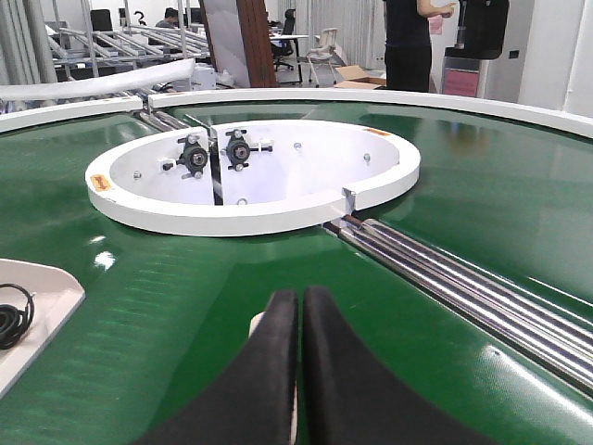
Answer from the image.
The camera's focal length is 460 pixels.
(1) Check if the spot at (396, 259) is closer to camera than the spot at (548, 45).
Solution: Yes
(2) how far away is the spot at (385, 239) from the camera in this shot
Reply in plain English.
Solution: 65.7 cm from the camera.
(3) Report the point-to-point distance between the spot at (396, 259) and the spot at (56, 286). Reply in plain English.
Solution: approx 41.5 cm
